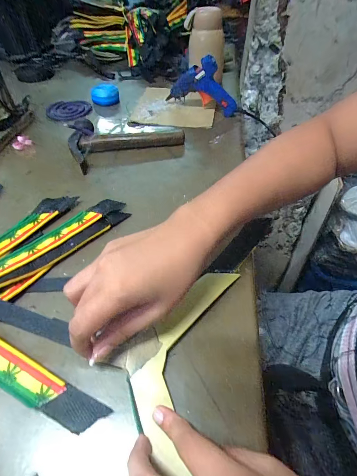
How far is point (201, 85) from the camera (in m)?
0.487
